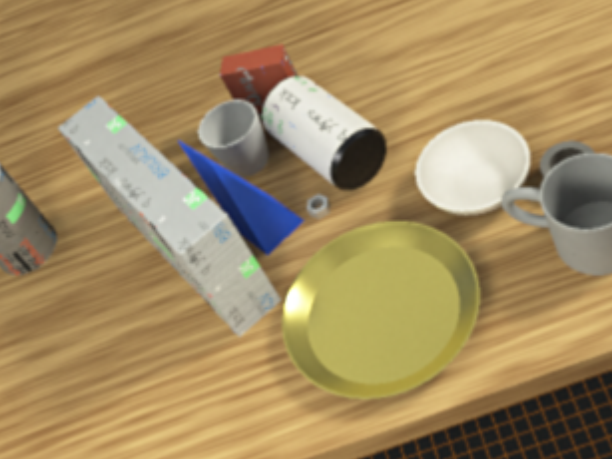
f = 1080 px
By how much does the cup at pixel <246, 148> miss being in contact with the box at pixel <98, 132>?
4.9 centimeters
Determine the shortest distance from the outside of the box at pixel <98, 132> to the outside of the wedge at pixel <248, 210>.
1.8 centimeters
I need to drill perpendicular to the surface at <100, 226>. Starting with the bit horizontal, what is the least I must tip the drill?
90 deg
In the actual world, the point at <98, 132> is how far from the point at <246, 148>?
14.3 centimeters
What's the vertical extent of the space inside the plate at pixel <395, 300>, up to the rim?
1.2 centimeters
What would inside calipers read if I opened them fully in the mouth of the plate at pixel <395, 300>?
16.8 centimeters
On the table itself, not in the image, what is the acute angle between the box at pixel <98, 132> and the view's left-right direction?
52 deg
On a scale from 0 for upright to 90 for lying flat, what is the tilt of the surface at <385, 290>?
90 deg
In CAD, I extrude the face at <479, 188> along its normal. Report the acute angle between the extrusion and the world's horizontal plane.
90 deg
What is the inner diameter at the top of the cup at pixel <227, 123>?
5.8 centimeters
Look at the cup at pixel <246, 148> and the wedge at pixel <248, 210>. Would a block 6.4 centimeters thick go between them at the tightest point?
No
